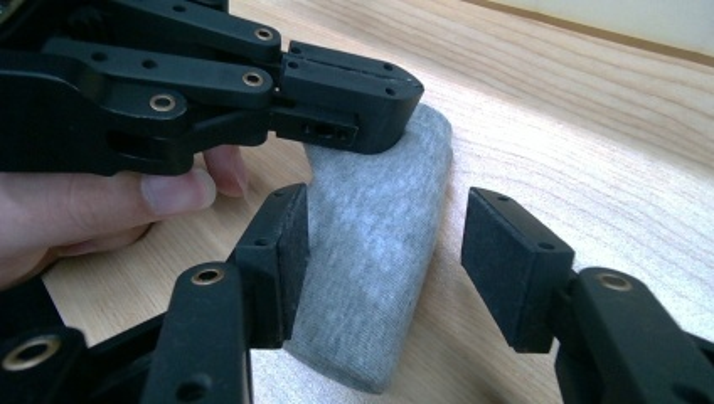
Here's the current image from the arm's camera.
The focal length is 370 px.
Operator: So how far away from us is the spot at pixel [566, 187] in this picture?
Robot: 119mm
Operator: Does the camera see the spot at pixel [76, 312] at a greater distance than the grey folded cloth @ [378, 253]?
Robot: Yes
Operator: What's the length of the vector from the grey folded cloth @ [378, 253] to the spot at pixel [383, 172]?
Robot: 25mm
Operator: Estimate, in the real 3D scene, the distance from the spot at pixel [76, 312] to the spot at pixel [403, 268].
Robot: 141mm
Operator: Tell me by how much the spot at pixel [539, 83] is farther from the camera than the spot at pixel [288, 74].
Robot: 47mm
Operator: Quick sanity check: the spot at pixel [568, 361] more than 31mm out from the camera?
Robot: Yes
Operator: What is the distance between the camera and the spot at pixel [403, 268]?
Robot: 100mm
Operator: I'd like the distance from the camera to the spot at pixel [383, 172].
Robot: 110mm
